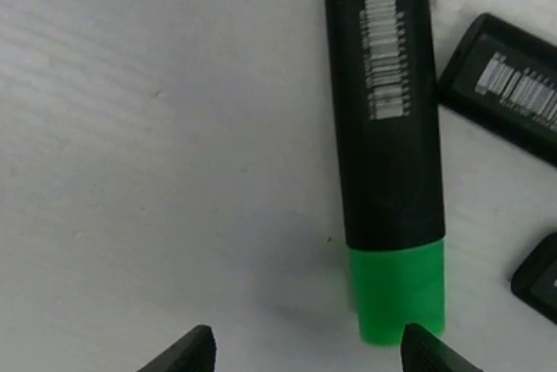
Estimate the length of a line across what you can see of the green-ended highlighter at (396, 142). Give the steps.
Actual span ≈ 2.6 cm
Opposite edges: (337, 147), (440, 139)
Span in pixels = √((440 - 337)² + (147 - 139)²) = 103 px
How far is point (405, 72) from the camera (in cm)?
13.3
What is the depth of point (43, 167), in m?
0.153
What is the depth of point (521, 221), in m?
0.166
